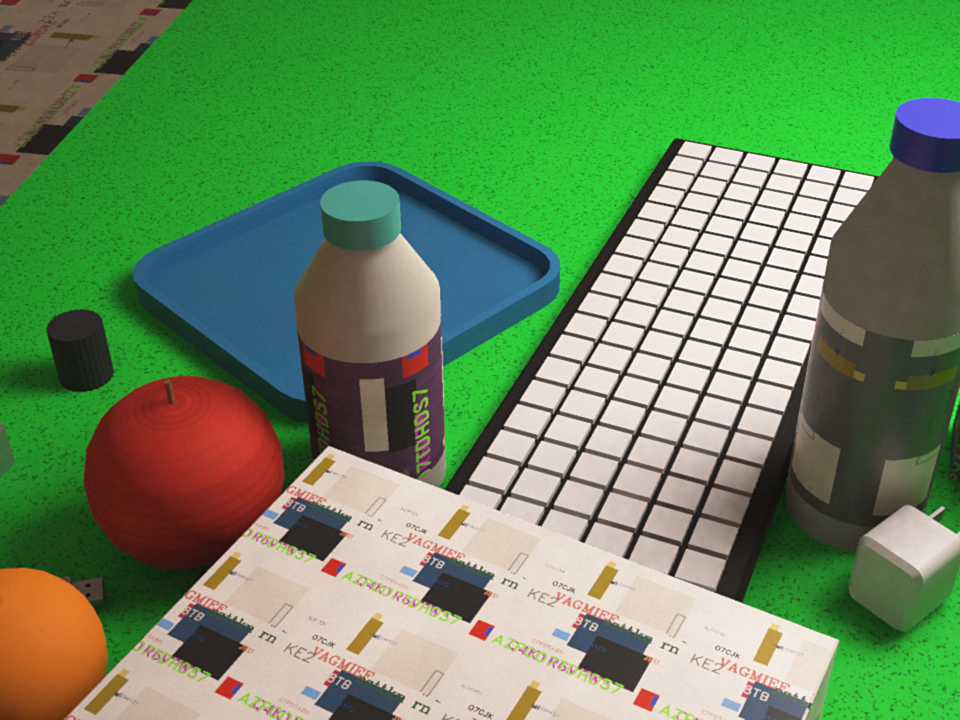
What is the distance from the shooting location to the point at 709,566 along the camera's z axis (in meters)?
0.508

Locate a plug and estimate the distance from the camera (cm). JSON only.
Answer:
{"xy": [905, 567], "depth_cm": 48.4}

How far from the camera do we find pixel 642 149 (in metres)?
0.807

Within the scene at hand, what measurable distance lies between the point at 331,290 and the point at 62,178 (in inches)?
14.03

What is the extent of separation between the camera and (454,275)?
0.694 m

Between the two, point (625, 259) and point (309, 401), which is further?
point (625, 259)

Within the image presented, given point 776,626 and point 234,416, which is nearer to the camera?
point 776,626

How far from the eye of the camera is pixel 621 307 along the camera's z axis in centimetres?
64.5

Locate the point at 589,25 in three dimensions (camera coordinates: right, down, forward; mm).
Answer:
(80, -244, 955)

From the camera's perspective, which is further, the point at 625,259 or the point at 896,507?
the point at 625,259

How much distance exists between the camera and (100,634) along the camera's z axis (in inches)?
18.06

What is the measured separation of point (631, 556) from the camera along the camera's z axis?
51.2cm

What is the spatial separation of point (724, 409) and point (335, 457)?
0.184m

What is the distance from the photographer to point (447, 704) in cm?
40.9

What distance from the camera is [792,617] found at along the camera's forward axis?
50.9 centimetres

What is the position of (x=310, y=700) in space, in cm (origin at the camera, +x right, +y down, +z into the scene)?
(-5.3, 10.7, 41.1)

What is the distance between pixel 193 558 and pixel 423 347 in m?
0.121

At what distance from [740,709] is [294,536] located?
0.166 meters
